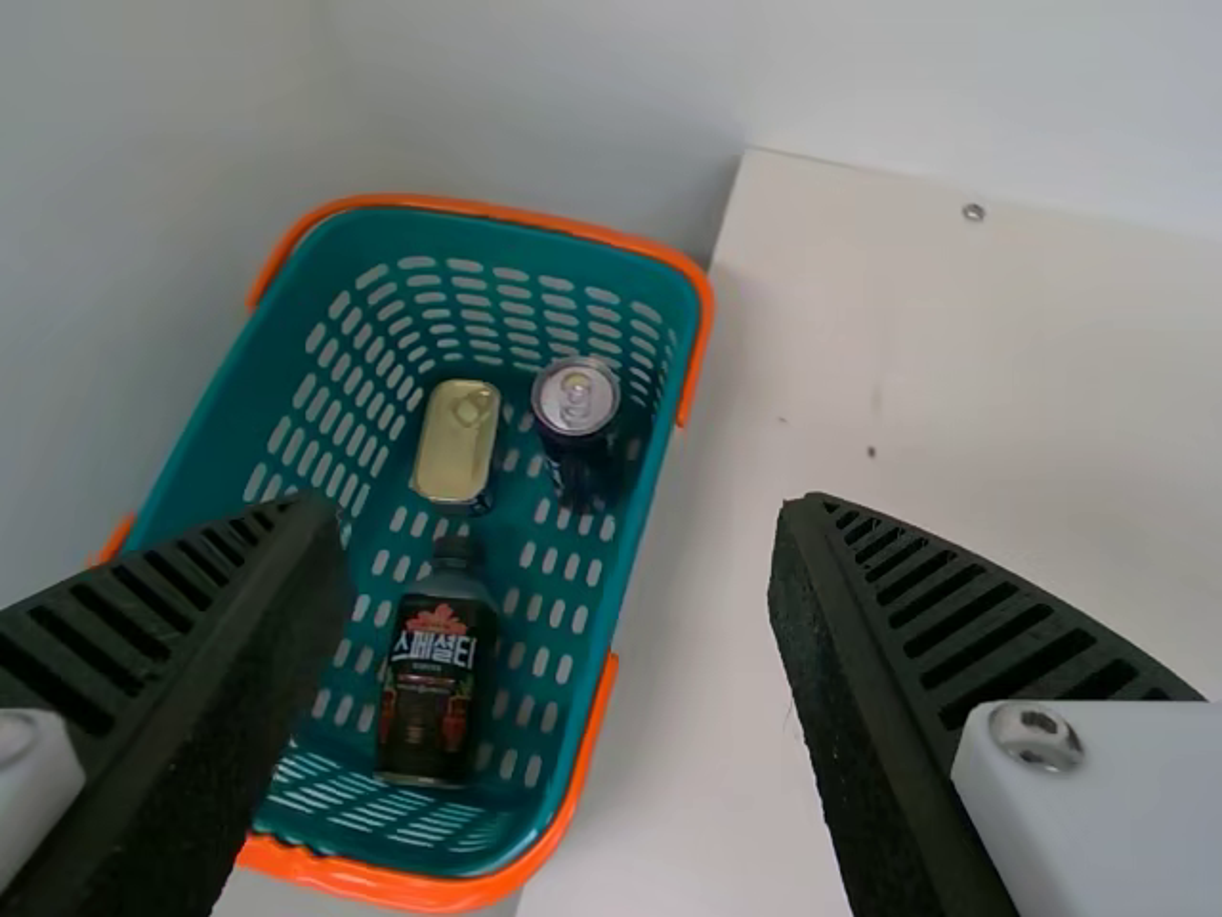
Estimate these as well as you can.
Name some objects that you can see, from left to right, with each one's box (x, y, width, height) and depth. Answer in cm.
1. teal plastic basket: [128, 199, 584, 710]; 52.9 cm
2. dark plastic bottle: [376, 537, 122, 250]; 49.0 cm
3. gold rectangular tin can: [411, 380, 91, 134]; 56.5 cm
4. dark blue soda can: [531, 357, 90, 155]; 46.4 cm

